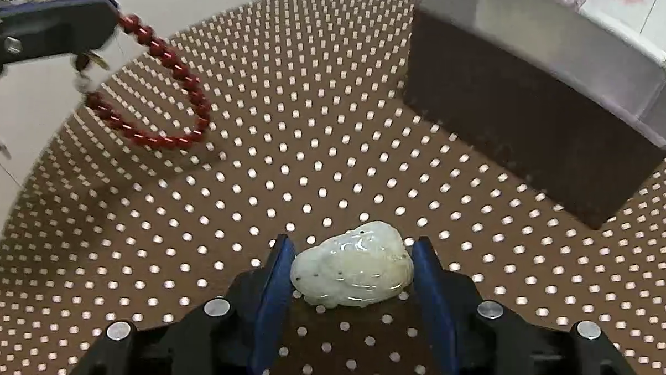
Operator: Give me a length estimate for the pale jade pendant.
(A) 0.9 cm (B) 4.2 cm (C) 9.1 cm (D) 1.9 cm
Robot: (B)
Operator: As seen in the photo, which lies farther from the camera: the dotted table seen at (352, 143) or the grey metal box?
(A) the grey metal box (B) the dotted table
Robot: (B)
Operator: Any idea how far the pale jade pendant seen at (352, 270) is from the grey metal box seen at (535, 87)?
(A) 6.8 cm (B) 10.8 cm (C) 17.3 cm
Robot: (B)
